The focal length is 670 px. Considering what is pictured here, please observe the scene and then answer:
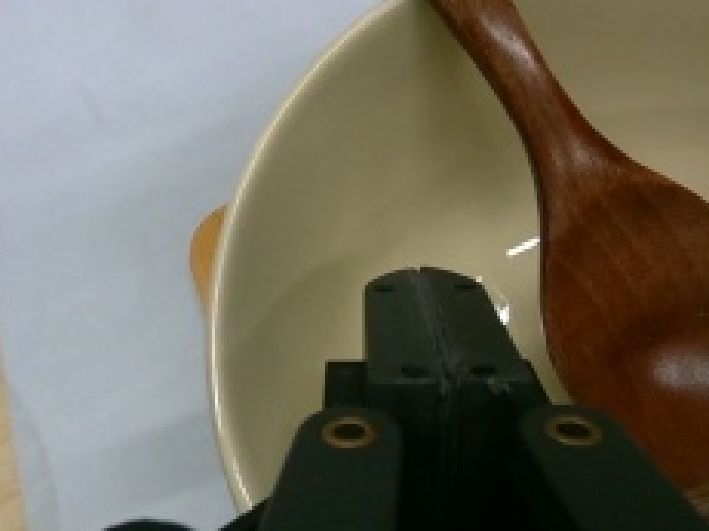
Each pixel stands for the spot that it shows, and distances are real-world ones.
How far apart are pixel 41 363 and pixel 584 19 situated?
149 mm

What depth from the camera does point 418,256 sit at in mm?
140

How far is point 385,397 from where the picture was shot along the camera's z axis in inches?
3.01

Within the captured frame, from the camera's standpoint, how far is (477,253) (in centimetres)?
14.4

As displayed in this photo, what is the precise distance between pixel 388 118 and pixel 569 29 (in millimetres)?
35

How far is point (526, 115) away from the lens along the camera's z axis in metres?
0.105

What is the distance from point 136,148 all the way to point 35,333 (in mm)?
57

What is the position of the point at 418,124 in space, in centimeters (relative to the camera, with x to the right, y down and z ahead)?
(1.2, -2.6, 12.2)

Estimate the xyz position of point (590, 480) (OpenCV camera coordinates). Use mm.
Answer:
(22, 20, 60)

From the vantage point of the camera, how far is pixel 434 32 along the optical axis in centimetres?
10.9

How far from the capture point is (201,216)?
0.581 feet

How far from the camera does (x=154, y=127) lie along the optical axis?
7.43 inches

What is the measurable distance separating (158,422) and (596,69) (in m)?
0.125

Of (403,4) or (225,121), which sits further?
(225,121)

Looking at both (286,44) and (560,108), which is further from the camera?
(286,44)

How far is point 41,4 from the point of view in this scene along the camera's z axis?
21.0 centimetres

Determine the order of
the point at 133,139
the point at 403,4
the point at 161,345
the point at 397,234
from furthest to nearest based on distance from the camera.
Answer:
the point at 133,139 → the point at 161,345 → the point at 397,234 → the point at 403,4

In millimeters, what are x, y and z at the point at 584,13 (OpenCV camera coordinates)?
(39, -43, 113)

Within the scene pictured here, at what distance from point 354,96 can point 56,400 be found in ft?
0.372

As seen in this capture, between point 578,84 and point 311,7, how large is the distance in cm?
9.7

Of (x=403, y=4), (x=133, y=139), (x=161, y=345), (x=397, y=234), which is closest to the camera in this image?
(x=403, y=4)

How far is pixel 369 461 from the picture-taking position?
0.208ft
